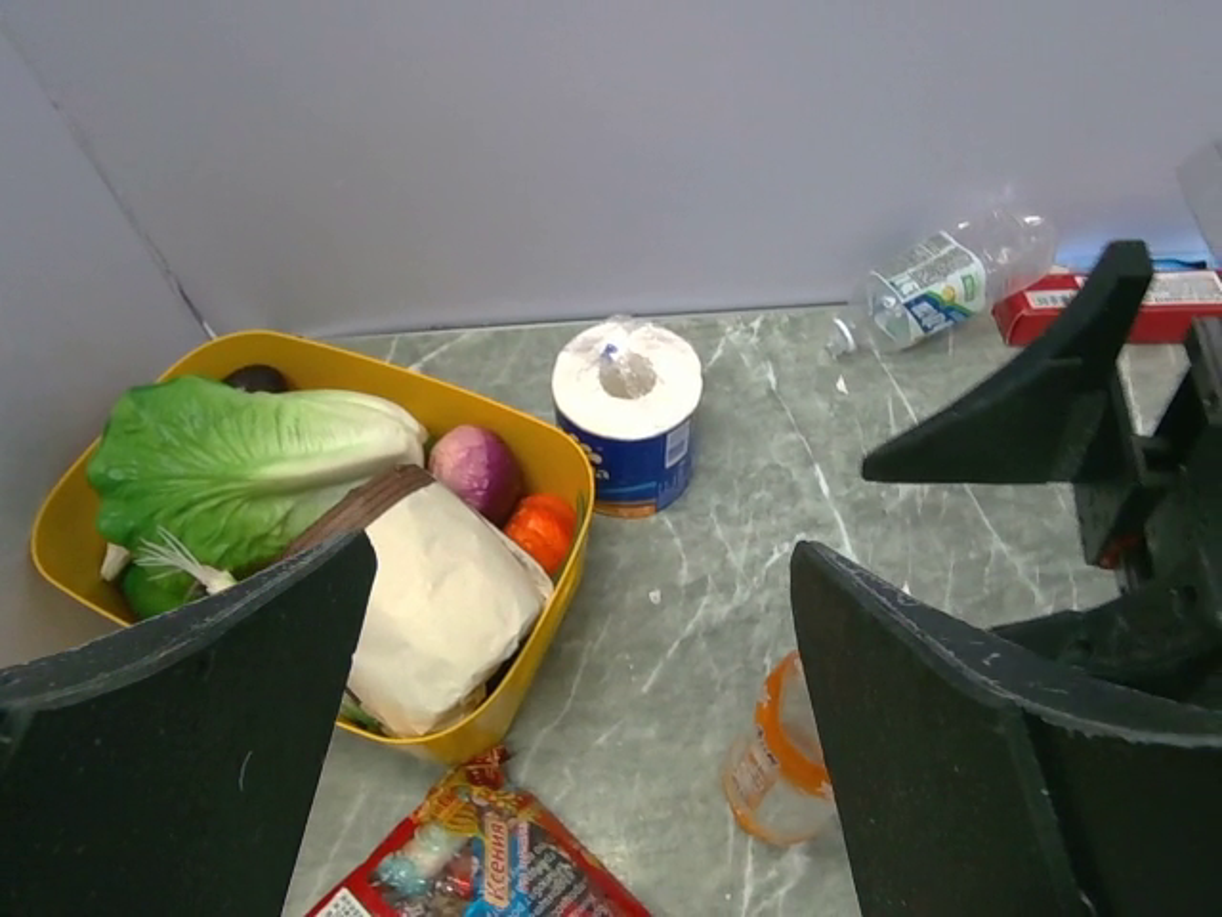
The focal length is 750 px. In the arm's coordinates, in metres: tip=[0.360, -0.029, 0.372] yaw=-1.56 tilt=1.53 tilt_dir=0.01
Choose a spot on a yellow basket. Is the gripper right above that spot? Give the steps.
Yellow basket: pixel (65, 545)
Going straight down, the gripper lands at: (605, 861)
Error right in the picture ~ -0.326 m
Error up in the picture ~ 0.150 m
Picture right, in the arm's axes = (cos(yaw), sin(yaw)) = (cos(-1.56), sin(-1.56)) = (0.011, -1.000)
Picture up, in the arm's axes = (-sin(yaw), cos(yaw)) = (1.000, 0.011)
Move = error right * picture right + error up * picture up = -0.326 * (0.011, -1.000) + 0.150 * (1.000, 0.011) = (0.146, 0.328) m
Goal = tip + move = (0.360, -0.029) + (0.146, 0.328) = (0.506, 0.299) m
Length of the move = sqrt(0.146**2 + 0.328**2) = 0.359 m
Lined up (within 0.02 m)? 0.359 >= 0.02, so no
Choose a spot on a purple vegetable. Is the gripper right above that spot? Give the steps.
Purple vegetable: pixel (472, 459)
Going straight down, the gripper lands at: (605, 861)
Error right in the picture ~ -0.083 m
Error up in the picture ~ 0.203 m
Picture right, in the arm's axes = (cos(yaw), sin(yaw)) = (cos(-1.56), sin(-1.56)) = (0.011, -1.000)
Picture up, in the arm's axes = (-sin(yaw), cos(yaw)) = (1.000, 0.011)
Move = error right * picture right + error up * picture up = -0.083 * (0.011, -1.000) + 0.203 * (1.000, 0.011) = (0.202, 0.085) m
Goal = tip + move = (0.360, -0.029) + (0.202, 0.085) = (0.562, 0.056) m
Length of the move = sqrt(0.202**2 + 0.085**2) = 0.219 m
Lined up (within 0.02 m)? 0.219 >= 0.02, so no
